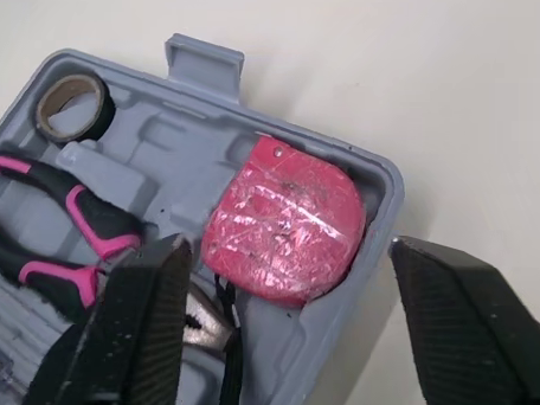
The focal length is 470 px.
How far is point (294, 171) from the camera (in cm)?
17.1
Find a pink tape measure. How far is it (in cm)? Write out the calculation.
Location: (287, 222)
Endpoints: (254, 294), (322, 158)
Span in the image = sqrt((322 - 254)**2 + (294 - 158)**2) = 152 px
Physical span ~ 5.6 cm
Depth = focal length * physical span / span in the image = 470 * 5.6 / 152 = 17.3 cm
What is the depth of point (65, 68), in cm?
23.4
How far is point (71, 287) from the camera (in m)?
0.18
